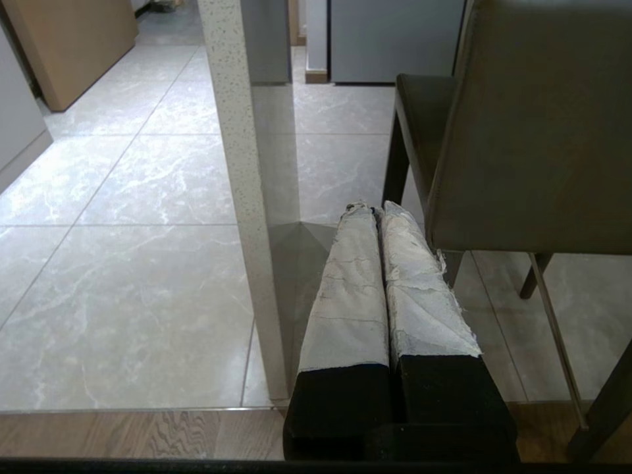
What's the range from the camera to pixel (457, 178) in inches? Reply in plain English.
The depth is 15.6 in.

Which is the far one, pixel (584, 292) or pixel (140, 51)? Reply in plain English.
Pixel (140, 51) sits farther back.

What's the depth to pixel (592, 209) in inches? Reply in plain English.
Somewhere near 16.0 in.

How far off is pixel (622, 74) from whoever took this picture in inches? Reply in plain English.
It's 12.6 in away.

Tell me the distance from the viewpoint to pixel (301, 58). In inches, please. Reply in plain English.
It's roughly 95.0 in from the lens.

i need the depth for pixel (180, 367)
In inches, please. Reply in plain English.
The camera is 37.2 in from pixel (180, 367).

Please give distance of pixel (180, 367) from pixel (140, 51). In inches, please. Reply in plain English.
Roughly 90.1 in in a straight line.

